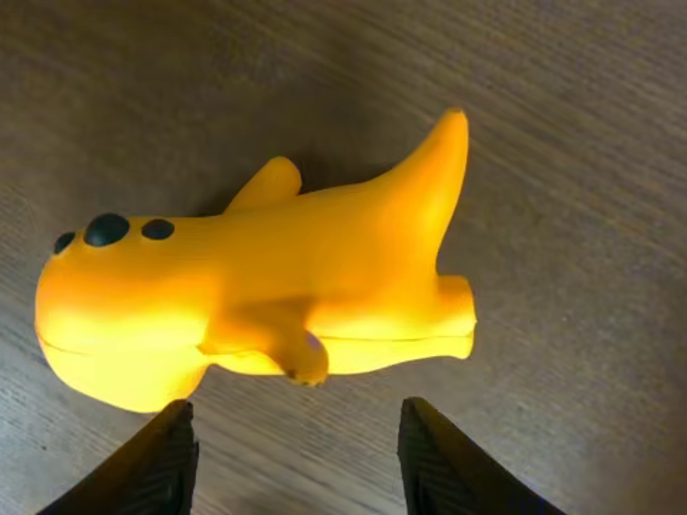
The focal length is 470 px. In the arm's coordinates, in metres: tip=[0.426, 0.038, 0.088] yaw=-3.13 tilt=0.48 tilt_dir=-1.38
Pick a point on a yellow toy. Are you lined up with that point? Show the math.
Yellow toy: at (289, 286)
Going straight down, the gripper lands at: (309, 383)
Offset right in the picture ≈ -0.007 m
Offset up in the picture ≈ 0.026 m
Picture right, in the arm's axes = (cos(yaw), sin(yaw)) = (cos(-3.13), sin(-3.13)) = (-1.000, -0.012)
Picture up, in the arm's axes = (-sin(yaw), cos(yaw)) = (0.012, -1.000)
Move = offset right · picture right + offset up · picture up = -0.007 · (-1.000, -0.012) + 0.026 · (0.012, -1.000) = (0.007, -0.026) m
Target = tip + move = (0.426, 0.038) + (0.007, -0.026) = (0.433, 0.012) m
Distance to move = √(0.007² + (-0.026)²) = 0.027 m
Lined up (within 0.02 m)? 0.027 ≥ 0.02, so no
